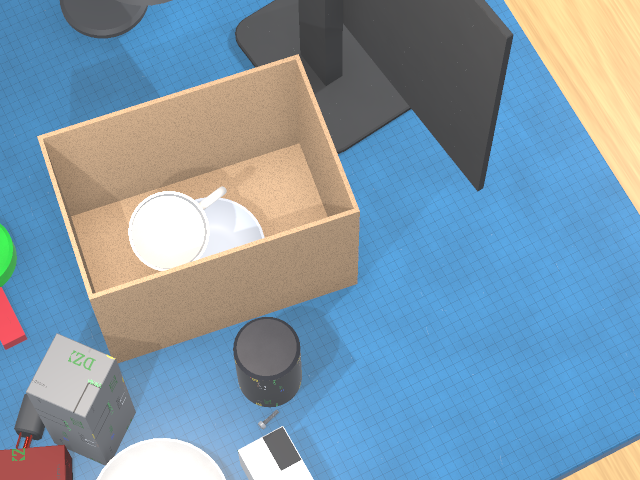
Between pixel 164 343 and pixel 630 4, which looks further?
pixel 630 4

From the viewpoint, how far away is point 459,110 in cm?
184.1

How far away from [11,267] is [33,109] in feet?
0.71

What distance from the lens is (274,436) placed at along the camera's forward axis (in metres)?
1.91

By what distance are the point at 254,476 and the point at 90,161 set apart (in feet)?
1.32

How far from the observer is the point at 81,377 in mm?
1798

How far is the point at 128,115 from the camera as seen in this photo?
74.78 inches

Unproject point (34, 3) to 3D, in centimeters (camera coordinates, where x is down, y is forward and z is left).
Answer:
(-29.9, 219.5, 36.1)

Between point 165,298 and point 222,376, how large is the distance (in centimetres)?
16.7

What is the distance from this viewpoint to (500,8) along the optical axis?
2.19m

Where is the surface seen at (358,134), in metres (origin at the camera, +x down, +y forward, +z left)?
(-0.128, 2.112, -0.047)

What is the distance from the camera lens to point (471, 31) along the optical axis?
5.515 feet

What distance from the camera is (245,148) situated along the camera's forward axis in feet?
6.81

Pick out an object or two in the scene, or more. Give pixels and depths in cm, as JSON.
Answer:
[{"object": "charger", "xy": [28, 423], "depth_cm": 195.4}, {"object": "mug", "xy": [170, 229], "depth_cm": 202.3}]

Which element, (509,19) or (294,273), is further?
(509,19)

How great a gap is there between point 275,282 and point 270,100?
0.689 feet

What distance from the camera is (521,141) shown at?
2117mm

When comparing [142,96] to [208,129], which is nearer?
[208,129]
